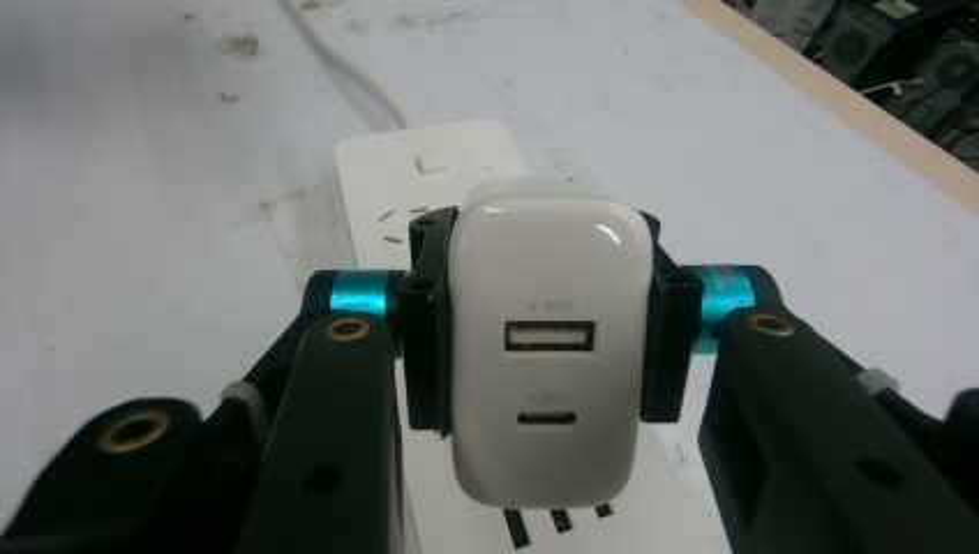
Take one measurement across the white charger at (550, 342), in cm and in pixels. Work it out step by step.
Real span ≈ 3.1 cm
Opposite edges: (453, 342), (643, 342)
Apparent span = 643 - 453 = 190 px
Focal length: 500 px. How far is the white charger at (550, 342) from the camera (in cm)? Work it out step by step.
Depth = focal length · real span / apparent span = 500 · 3.1 / 190 = 8.2 cm
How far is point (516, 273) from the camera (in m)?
0.08
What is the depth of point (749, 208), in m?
0.28
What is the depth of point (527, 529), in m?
0.15
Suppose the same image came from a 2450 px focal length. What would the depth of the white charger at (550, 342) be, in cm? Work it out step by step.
Depth = focal length · real span / apparent span = 2450 · 3.1 / 190 = 40.0 cm
